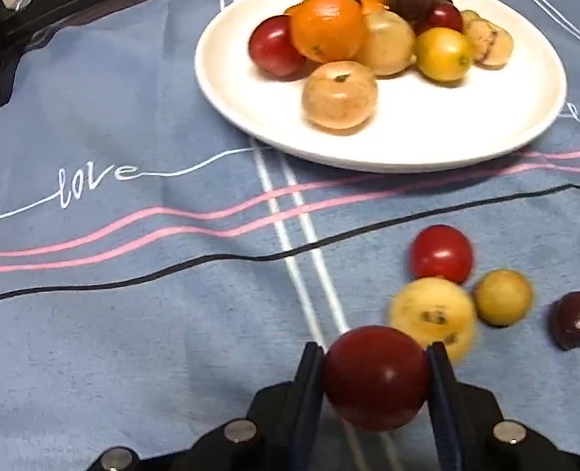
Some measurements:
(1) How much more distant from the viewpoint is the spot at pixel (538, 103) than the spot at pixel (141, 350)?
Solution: 4.3 centimeters
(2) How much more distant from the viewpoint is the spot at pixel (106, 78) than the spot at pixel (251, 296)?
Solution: 10.8 centimeters
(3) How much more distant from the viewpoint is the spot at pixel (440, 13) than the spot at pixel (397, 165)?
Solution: 6.9 centimeters
